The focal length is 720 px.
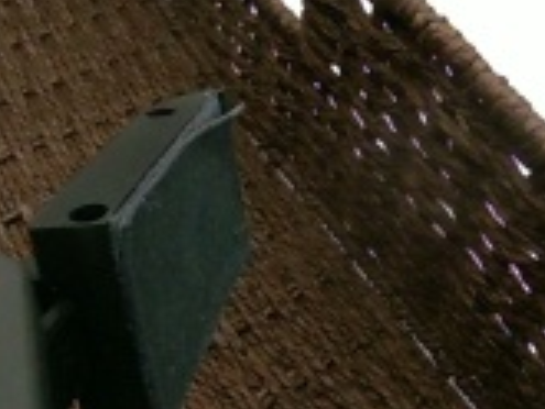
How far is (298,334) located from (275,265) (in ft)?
0.09

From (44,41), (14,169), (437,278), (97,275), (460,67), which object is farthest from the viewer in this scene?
(44,41)

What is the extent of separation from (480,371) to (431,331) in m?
0.02

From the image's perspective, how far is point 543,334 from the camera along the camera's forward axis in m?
0.16

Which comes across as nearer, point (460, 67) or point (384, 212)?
point (460, 67)

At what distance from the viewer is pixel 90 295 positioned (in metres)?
0.08

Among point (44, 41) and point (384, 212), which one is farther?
point (44, 41)

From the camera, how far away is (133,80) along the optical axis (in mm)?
299

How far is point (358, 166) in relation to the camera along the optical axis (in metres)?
0.22

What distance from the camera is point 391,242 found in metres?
0.22

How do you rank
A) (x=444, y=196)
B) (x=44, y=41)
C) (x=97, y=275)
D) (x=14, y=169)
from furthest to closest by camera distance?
(x=44, y=41) → (x=14, y=169) → (x=444, y=196) → (x=97, y=275)

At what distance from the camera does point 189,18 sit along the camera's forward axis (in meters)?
0.30

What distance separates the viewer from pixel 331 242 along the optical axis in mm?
254

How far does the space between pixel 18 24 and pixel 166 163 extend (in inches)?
9.87

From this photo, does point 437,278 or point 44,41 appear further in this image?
point 44,41

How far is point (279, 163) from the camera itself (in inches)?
10.58

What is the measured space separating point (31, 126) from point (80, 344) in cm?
21.6

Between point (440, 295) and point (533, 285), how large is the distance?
0.05 metres

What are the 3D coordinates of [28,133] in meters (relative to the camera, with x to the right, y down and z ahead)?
(-0.086, -0.026, 0.286)

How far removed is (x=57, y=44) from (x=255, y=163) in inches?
3.92

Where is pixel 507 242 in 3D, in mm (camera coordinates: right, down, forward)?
(55, 9, 160)

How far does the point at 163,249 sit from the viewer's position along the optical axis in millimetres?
90

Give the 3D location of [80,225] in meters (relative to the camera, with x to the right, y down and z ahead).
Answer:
(-0.019, 0.002, 0.081)
